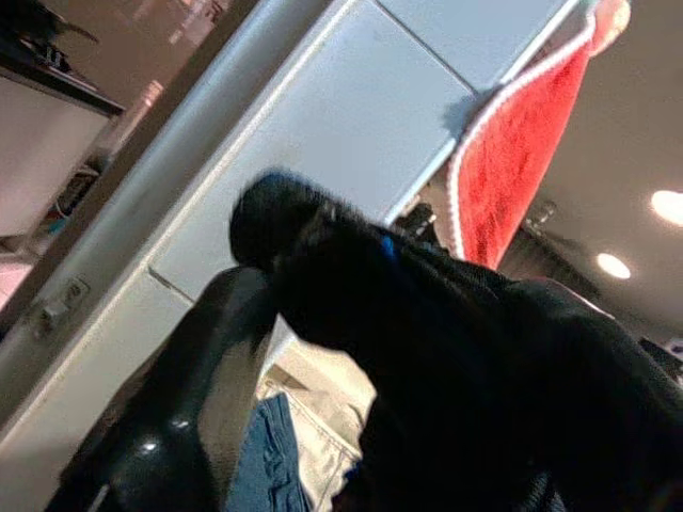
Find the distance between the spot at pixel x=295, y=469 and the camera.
42.5 cm

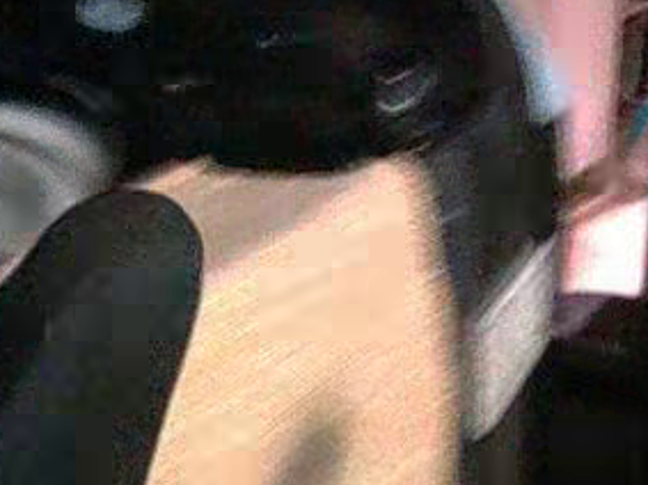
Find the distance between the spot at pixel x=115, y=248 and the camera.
8.8 cm

